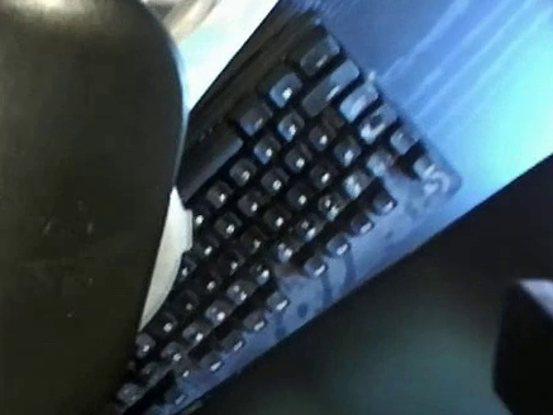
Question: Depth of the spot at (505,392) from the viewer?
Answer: 0.167 m

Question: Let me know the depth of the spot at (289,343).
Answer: 0.553 m

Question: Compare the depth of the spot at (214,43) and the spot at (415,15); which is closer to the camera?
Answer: The spot at (214,43)

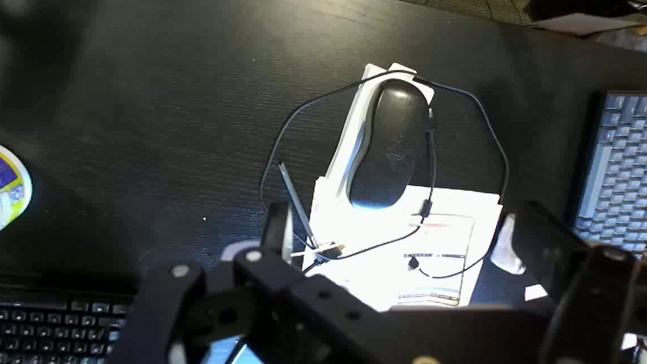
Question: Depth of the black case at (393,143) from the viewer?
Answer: 0.495 m

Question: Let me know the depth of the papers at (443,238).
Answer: 0.618 m

